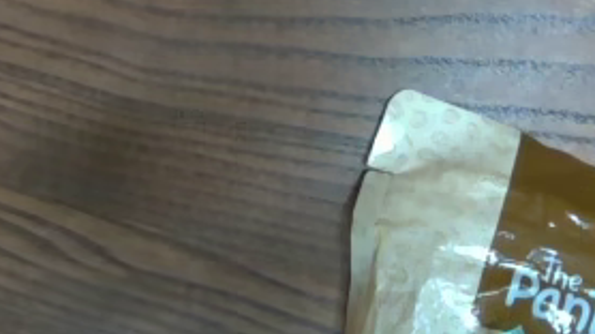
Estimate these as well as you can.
<question>I want to know how far the surface at (150, 146) is from the camera.</question>
<answer>Approx. 231 millimeters.</answer>
<question>I want to know how far the surface at (444, 28) is from the camera.</question>
<answer>Approx. 224 millimeters.</answer>
<question>I want to know how far the surface at (388, 80) is from the camera.</question>
<answer>Approx. 226 millimeters.</answer>
<question>I want to know how far the surface at (521, 326) is from the camera.</question>
<answer>Approx. 202 millimeters.</answer>
<question>I want to know how far the surface at (585, 95) is from the camera.</question>
<answer>Approx. 225 millimeters.</answer>
<question>I want to know how far the surface at (319, 264) is from the camera.</question>
<answer>Approx. 233 millimeters.</answer>
<question>the surface at (390, 238) further than 400 millimeters from cam
(Y/N)</question>
<answer>N.</answer>
